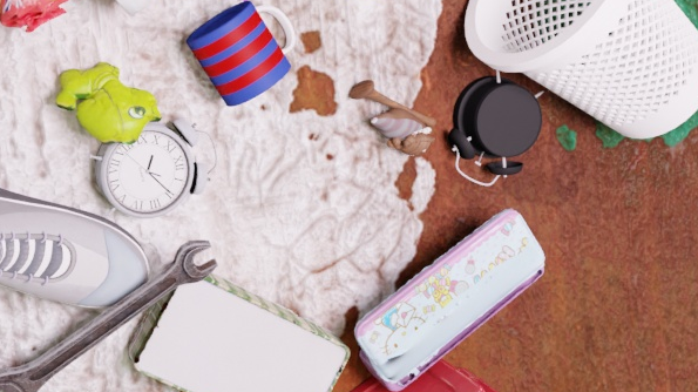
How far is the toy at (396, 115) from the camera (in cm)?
111.8
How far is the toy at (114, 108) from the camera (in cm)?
102.0
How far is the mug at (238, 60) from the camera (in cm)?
106.0
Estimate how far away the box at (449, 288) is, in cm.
111.0
